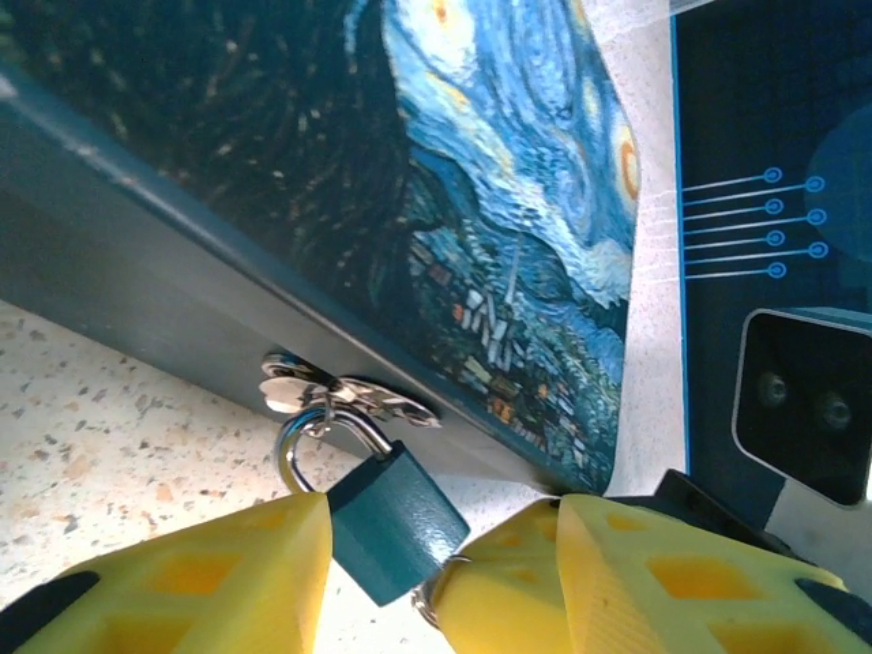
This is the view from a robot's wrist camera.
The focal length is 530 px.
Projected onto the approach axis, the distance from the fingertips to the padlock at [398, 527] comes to 0.2 inches.
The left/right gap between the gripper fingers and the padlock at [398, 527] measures 0.3 inches left.
